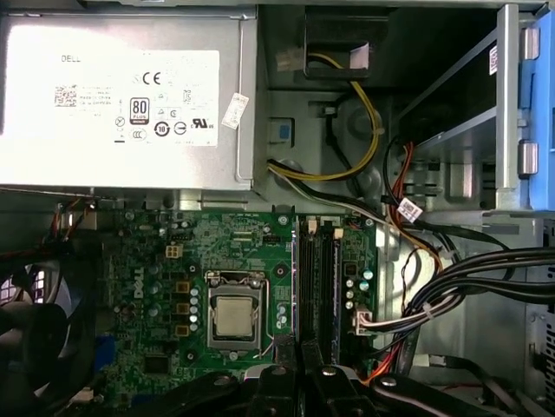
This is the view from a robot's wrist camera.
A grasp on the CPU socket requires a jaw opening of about 0.045 metres.
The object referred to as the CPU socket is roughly 0.066 metres long.
